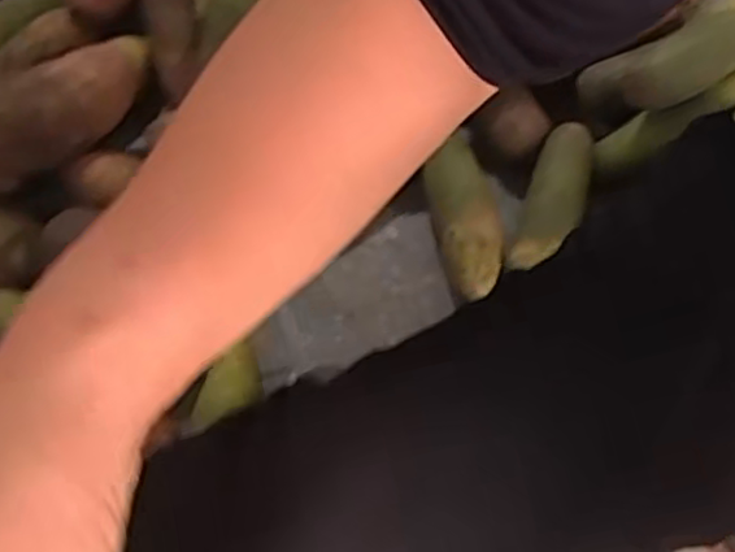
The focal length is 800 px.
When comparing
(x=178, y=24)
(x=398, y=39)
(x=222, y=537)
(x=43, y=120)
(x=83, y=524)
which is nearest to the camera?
(x=83, y=524)

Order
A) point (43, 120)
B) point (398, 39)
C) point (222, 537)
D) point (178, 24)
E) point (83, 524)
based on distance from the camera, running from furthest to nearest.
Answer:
point (178, 24)
point (43, 120)
point (222, 537)
point (398, 39)
point (83, 524)

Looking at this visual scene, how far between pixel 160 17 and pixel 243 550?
26.72 inches

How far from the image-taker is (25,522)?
0.182 m

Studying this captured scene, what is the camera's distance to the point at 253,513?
28.9 cm

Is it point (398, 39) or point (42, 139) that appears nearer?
point (398, 39)

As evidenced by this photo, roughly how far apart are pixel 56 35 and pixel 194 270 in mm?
714

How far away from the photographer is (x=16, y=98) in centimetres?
71.4

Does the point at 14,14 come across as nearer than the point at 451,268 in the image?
No

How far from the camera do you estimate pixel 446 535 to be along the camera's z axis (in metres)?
0.310

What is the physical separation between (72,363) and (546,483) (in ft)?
0.671

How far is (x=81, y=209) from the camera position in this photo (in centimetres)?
73.2

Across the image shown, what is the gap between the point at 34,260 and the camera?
720mm

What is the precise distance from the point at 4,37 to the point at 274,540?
751 mm

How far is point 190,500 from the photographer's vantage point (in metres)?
0.284

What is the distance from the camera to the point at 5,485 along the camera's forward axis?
184mm

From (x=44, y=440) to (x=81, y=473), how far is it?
0.011 m

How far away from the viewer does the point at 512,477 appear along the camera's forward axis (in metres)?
0.322

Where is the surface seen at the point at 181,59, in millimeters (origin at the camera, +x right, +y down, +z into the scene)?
(-185, -215, 833)

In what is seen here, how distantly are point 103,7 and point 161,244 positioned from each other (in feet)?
2.230

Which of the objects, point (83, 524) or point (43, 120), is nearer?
point (83, 524)

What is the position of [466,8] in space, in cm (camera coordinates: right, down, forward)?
(3.2, -8.4, 25.7)

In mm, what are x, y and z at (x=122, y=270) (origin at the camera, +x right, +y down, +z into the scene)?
(-61, -1, 206)
